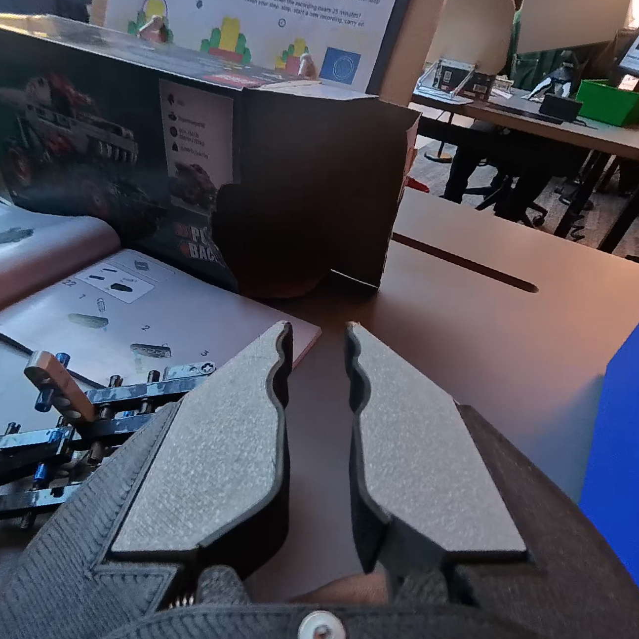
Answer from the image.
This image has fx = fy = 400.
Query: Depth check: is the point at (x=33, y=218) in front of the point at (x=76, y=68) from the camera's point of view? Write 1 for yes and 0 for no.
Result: 0
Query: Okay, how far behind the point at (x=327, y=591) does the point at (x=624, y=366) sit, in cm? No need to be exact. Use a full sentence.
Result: The depth gap between the point at (x=327, y=591) and the farther point at (x=624, y=366) is 10cm.
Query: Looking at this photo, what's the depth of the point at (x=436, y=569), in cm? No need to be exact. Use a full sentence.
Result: Along the camera's viewing axis, the point at (x=436, y=569) is 6cm out.
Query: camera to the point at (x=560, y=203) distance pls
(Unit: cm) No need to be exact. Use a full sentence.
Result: The point at (x=560, y=203) is at a depth of 295cm.
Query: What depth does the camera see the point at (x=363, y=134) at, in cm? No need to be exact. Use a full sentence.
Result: From where the picture was taken, the point at (x=363, y=134) is about 27cm away.
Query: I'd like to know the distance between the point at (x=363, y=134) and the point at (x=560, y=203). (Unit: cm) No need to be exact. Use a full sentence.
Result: The estimated distance from the point at (x=560, y=203) to the point at (x=363, y=134) is 325cm.
